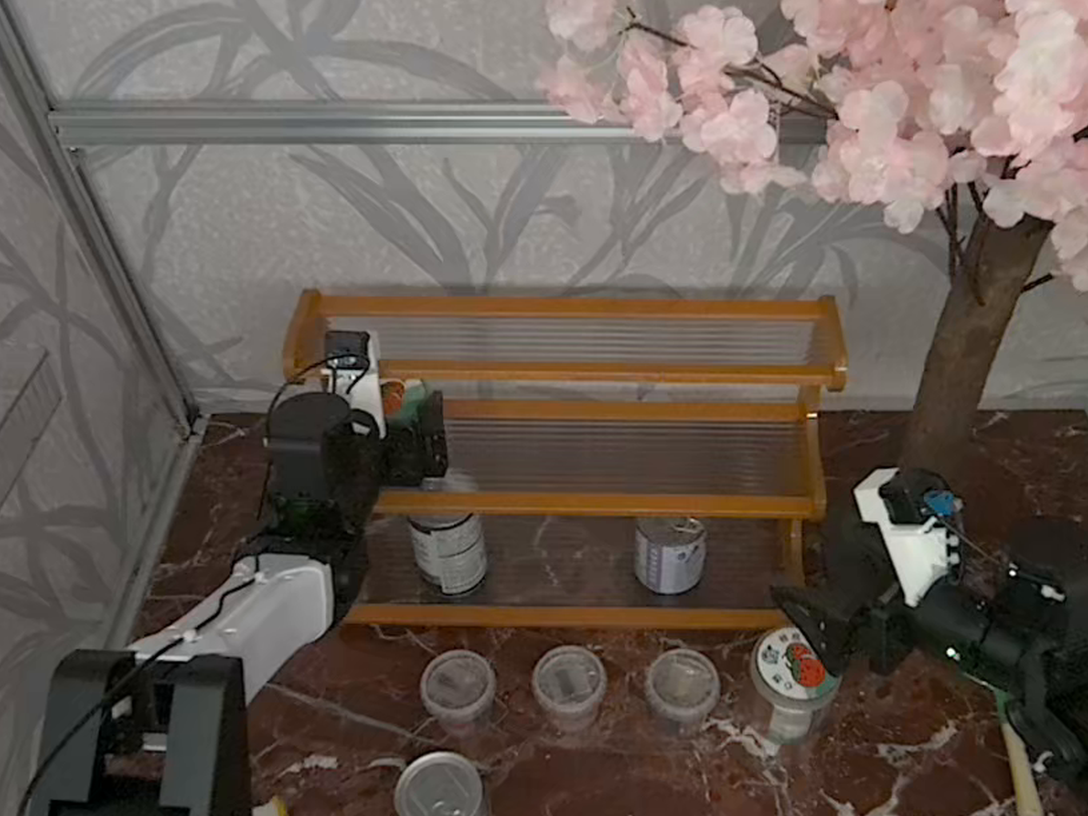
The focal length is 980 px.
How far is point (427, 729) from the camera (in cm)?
95.2
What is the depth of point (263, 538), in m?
0.735
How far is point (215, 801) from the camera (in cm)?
49.1
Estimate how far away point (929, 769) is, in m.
0.930
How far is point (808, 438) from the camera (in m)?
0.966
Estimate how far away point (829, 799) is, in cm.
91.3
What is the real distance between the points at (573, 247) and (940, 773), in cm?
66.6
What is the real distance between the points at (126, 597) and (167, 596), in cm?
8.7
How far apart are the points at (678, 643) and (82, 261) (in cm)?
75.8
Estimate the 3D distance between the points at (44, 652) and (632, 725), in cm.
60.0
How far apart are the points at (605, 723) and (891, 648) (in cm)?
35.6
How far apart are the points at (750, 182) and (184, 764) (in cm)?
44.9
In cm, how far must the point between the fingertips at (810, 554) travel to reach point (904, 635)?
10.6
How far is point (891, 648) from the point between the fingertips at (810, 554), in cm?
10.8
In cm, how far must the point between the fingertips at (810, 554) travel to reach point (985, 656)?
16.2
